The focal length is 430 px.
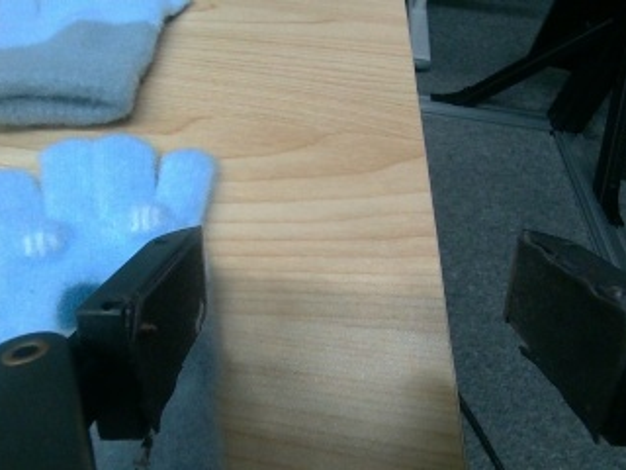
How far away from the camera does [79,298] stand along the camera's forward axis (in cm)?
10.8

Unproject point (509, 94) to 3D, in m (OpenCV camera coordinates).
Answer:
(0.662, -0.471, 1.422)

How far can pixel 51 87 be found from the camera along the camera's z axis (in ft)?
0.49

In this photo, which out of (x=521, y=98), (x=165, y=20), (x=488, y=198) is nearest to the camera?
(x=165, y=20)

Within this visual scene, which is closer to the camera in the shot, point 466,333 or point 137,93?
point 137,93

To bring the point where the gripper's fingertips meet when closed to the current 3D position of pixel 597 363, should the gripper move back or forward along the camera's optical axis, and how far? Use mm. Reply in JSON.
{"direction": "back", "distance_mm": 43}

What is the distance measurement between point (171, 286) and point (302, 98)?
13.1 cm

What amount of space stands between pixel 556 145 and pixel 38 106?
142.2 cm

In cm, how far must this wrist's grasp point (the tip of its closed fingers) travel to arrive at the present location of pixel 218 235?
4.8

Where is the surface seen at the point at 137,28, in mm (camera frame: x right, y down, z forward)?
(-77, -91, 186)

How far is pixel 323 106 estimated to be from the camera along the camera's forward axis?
18.5 cm

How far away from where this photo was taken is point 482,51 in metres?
1.54

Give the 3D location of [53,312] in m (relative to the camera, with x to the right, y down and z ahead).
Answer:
(-0.064, 0.019, 0.105)

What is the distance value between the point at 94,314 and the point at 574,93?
4.768ft

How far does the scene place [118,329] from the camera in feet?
0.21

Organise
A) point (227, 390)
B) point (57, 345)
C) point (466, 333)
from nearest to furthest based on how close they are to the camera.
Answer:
point (57, 345) → point (227, 390) → point (466, 333)

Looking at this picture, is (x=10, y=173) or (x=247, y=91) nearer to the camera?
(x=10, y=173)

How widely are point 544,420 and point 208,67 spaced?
87.6 centimetres

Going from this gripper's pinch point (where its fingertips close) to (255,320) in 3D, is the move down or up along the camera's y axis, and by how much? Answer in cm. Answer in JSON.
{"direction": "down", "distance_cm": 1.8}

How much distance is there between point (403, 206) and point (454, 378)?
0.06 metres

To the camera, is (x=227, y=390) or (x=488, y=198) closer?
(x=227, y=390)

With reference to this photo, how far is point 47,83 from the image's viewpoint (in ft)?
0.49

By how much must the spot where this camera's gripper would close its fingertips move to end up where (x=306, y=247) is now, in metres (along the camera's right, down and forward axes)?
(-0.011, -0.002, 0.026)

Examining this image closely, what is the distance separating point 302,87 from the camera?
0.19 m

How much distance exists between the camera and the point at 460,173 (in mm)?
1168

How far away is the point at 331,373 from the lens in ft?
0.37
